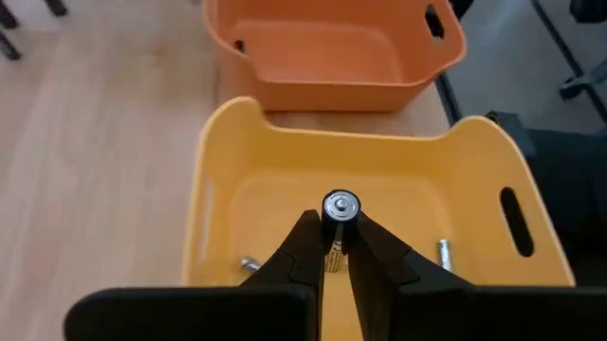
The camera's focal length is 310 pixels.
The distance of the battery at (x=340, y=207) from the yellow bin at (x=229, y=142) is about 13 centimeters.
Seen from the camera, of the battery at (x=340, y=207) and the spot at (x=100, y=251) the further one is the spot at (x=100, y=251).
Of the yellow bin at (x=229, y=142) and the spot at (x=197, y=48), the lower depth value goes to the yellow bin at (x=229, y=142).
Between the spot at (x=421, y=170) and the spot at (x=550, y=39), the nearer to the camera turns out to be the spot at (x=421, y=170).
